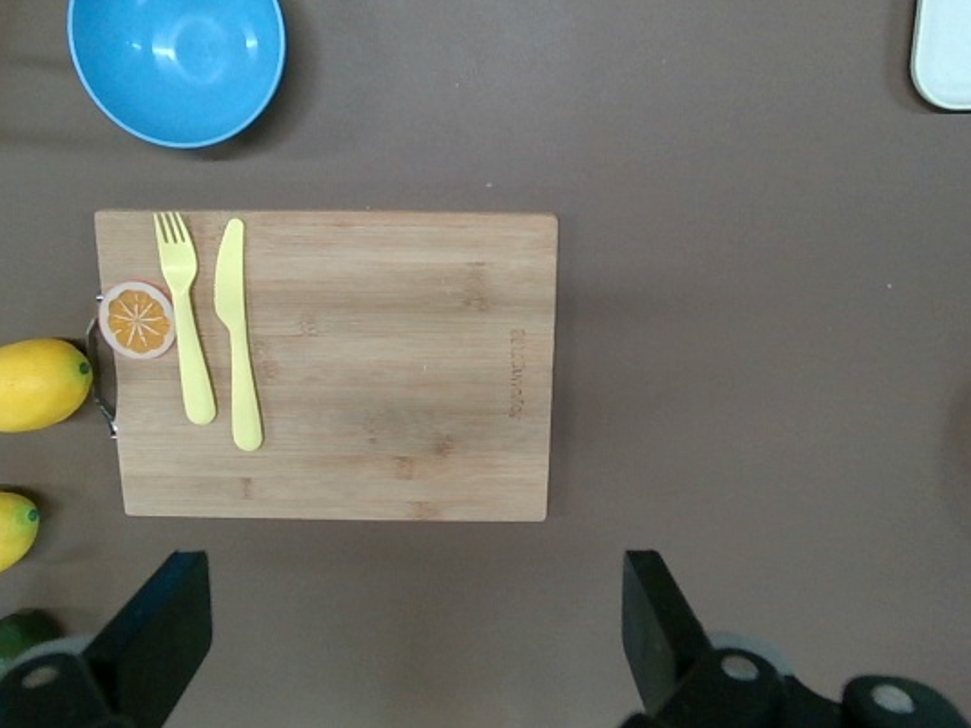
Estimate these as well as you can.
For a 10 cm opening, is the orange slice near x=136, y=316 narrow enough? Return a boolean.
true
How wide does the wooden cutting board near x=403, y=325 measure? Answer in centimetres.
32.1 cm
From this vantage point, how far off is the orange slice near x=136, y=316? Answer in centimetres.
50.6 cm
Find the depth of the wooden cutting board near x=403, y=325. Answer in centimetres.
51.1 cm
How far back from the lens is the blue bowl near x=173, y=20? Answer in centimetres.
46.5 cm
